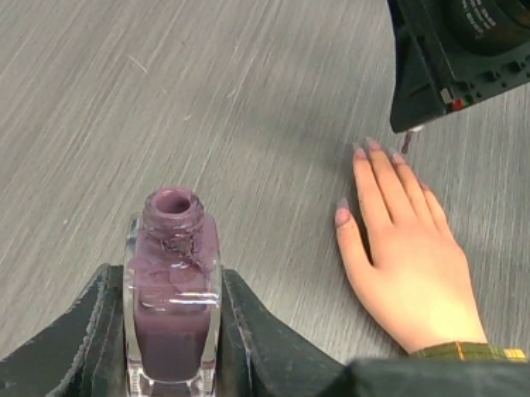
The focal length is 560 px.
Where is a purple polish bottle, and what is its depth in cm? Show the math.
Position in the image: (174, 273)
Edges: (125, 291), (220, 296)
Apparent size = √((220 - 125)² + (296 - 291)²) = 95 px
True size ≈ 1.9 cm
Depth = focal length × true size / apparent size = 560 × 1.9 / 95 = 11.2 cm
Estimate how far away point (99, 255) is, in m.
0.427
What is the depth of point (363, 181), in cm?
43.1
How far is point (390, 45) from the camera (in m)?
0.533
